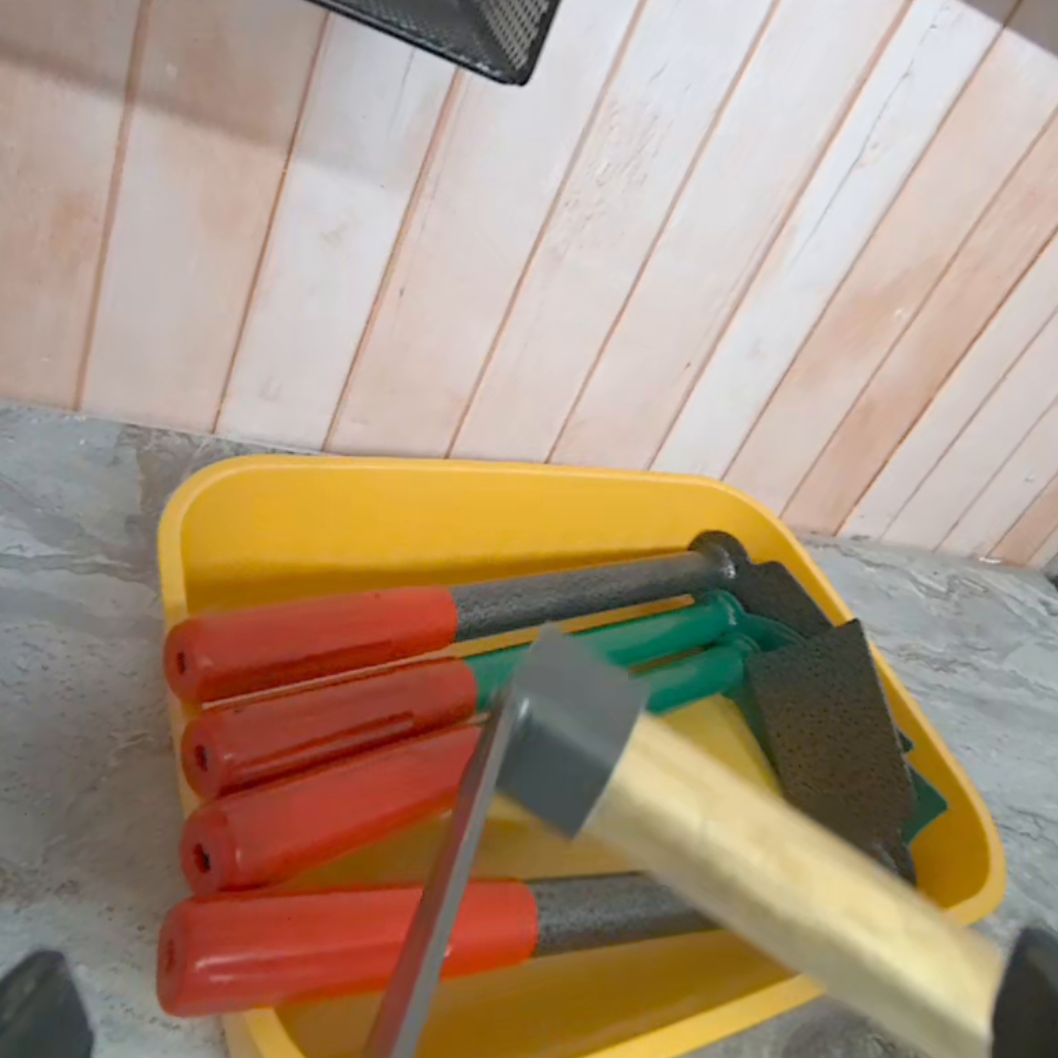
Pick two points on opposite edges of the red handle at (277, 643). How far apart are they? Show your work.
Physical size: about 10.6 cm
Edges: (165, 666), (454, 608)
Size in the image = sqrt((454 - 165)^2 + (666 - 608)^2) = 295 px
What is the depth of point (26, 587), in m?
0.384
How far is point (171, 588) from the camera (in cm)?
32.6
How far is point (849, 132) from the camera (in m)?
0.523
